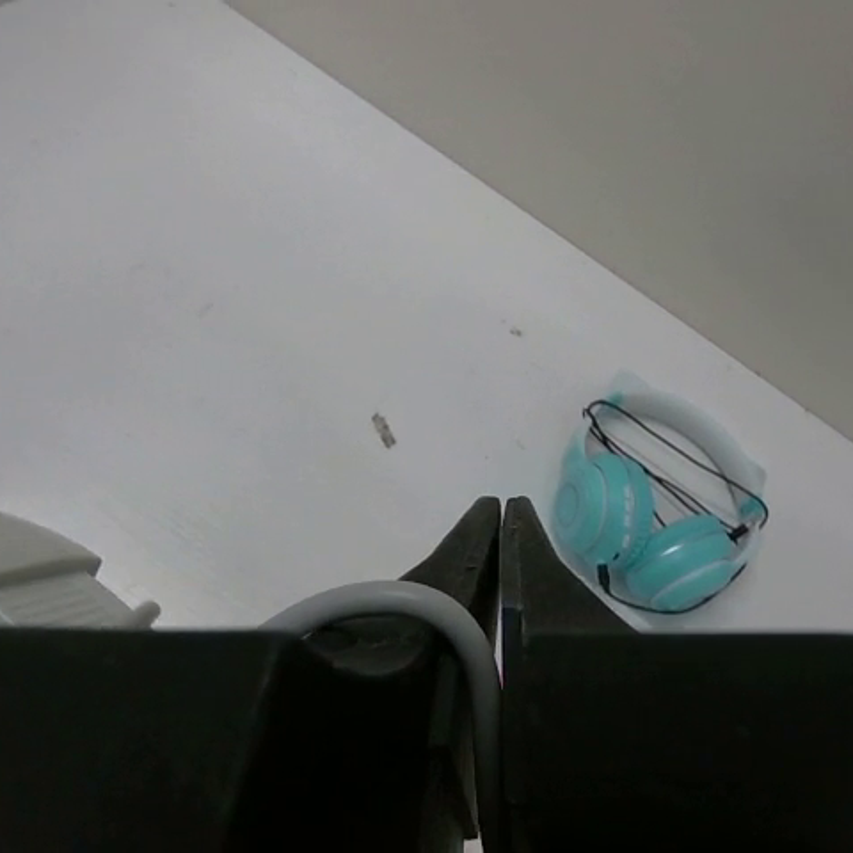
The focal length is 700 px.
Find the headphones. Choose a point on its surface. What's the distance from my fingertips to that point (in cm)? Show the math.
Where the fingertips would meet: pixel (501, 511), depth: about 14.9 cm
Headphones: pixel (677, 564), depth: about 50.5 cm
Ahead = object depth - fingertip depth = 50.5 - 14.9 = 35.6 cm
Right of the fingertips: about 11.3 cm
Down from the fingertips: about 8.4 cm
Distance = sqrt(ahead^2 + right^2 + down^2) = sqrt(35.6^2 + 11.3^2 + 8.4^2) = 38.3 cm
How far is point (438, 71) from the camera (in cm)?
66.9
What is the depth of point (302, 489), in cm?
51.3
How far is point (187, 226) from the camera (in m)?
0.593
